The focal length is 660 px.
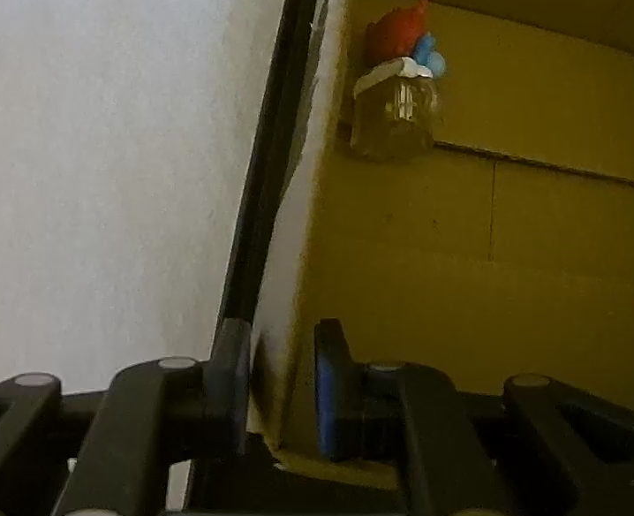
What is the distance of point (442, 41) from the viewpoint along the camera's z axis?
0.255m

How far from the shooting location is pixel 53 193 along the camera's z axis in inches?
9.17

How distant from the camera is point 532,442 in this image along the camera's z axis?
0.277ft

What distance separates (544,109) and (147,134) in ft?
0.525

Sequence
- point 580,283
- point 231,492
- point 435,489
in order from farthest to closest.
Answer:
point 580,283
point 231,492
point 435,489

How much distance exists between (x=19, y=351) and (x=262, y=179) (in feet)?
0.351

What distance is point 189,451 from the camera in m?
0.100

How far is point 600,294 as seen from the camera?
237 millimetres

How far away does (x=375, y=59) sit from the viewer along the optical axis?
0.761 ft

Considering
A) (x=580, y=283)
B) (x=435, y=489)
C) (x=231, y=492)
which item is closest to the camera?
(x=435, y=489)

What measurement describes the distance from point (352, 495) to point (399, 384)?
4.87 inches

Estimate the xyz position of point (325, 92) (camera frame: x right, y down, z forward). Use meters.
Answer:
(0.002, -0.037, 0.144)

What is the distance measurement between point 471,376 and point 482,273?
3.7cm

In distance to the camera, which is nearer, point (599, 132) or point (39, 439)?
point (39, 439)

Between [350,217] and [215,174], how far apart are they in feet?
0.173

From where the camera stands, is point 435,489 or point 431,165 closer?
point 435,489

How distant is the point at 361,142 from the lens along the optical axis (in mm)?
233

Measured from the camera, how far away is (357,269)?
0.749ft

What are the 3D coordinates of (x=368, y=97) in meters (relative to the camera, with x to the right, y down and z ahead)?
(0.018, -0.056, 0.225)

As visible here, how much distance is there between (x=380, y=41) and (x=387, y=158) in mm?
43

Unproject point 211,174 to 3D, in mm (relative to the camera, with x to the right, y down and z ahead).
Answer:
(-39, -31, 242)

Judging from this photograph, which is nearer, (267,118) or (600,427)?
(600,427)

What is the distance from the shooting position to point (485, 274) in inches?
9.15
